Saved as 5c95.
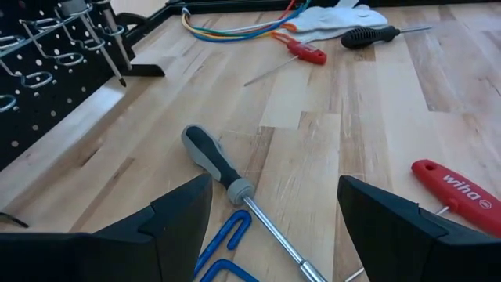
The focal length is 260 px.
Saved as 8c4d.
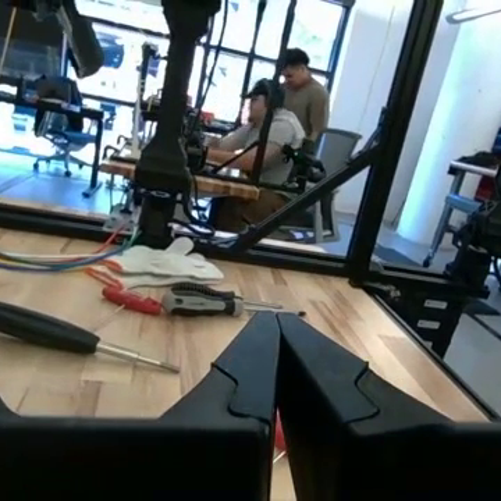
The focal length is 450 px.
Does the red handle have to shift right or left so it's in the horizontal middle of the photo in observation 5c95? left
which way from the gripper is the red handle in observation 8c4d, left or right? left
